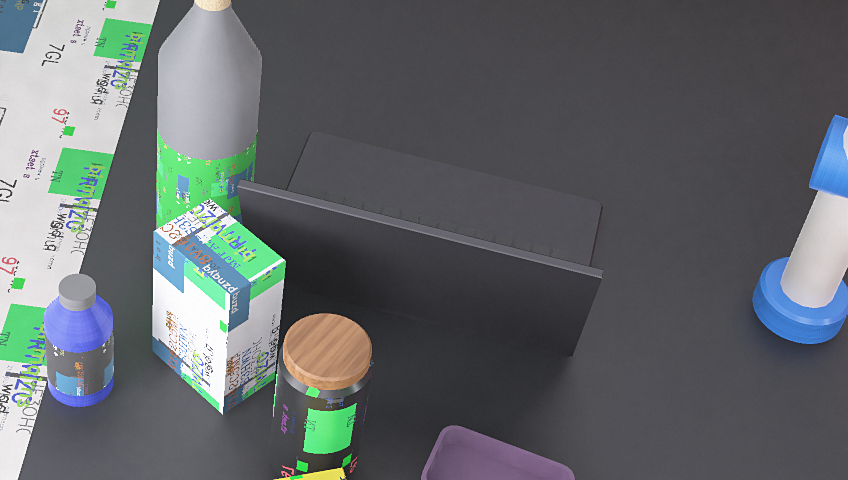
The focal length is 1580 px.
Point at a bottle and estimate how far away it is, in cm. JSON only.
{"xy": [79, 343], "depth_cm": 130.4}
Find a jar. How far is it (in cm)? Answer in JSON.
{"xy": [320, 396], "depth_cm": 123.8}
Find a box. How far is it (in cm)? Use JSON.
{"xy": [216, 304], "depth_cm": 128.9}
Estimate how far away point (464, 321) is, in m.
1.455
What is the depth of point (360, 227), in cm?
132.2
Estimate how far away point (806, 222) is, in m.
1.470
